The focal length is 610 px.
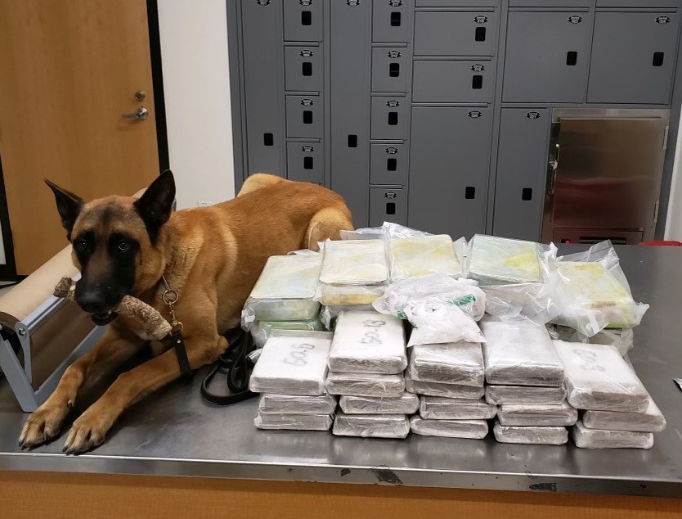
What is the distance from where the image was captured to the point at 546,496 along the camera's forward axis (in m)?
1.06

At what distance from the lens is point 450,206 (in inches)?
159

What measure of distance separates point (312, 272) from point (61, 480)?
68 cm

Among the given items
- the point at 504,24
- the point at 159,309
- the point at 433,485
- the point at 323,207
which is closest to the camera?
the point at 433,485

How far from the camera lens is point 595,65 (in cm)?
377

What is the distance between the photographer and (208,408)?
4.04 feet

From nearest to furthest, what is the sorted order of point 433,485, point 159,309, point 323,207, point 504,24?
point 433,485
point 159,309
point 323,207
point 504,24

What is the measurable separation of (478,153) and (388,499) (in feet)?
10.4

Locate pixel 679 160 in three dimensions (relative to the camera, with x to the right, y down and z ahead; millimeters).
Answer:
(2152, -627, 3889)

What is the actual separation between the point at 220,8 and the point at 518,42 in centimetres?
186

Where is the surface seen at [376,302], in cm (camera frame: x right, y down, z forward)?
(7, 9, 127)

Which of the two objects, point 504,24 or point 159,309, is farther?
point 504,24

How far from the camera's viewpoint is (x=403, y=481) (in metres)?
1.05

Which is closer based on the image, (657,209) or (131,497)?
(131,497)

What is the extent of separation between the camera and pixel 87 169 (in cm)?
404

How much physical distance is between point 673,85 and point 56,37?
3.84 m

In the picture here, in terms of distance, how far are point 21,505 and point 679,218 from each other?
12.7 feet

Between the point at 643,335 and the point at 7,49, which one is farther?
the point at 7,49

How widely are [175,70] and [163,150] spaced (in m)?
0.52

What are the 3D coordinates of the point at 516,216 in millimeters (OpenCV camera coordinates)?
(1157, -283, 4031)

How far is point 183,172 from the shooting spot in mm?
4105

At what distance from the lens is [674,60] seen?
3727 millimetres

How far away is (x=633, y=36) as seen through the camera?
3.71 m
